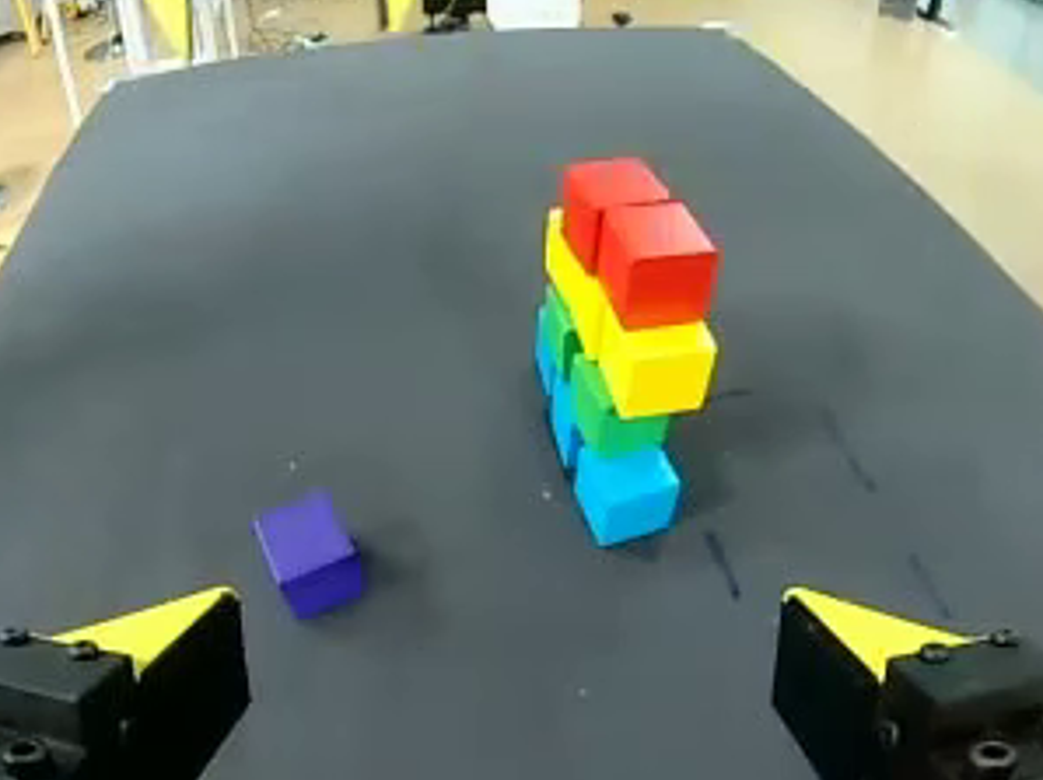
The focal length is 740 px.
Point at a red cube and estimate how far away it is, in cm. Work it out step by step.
Location: (659, 260)
Opposite edges: (651, 202), (667, 324)
Apparent size = √((667 - 651)² + (324 - 202)²) = 123 px
Real size ≈ 4.1 cm
Distance from the camera = focal length · real size / apparent size = 740 · 4.1 / 123 = 24.7 cm
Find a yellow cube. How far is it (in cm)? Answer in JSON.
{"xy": [659, 365], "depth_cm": 23.9}
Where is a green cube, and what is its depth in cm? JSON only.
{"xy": [603, 428], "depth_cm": 26.6}
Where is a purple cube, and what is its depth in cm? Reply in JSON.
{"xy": [316, 568], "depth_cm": 23.6}
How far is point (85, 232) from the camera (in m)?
0.435
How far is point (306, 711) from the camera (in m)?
0.224
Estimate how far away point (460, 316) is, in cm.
38.4
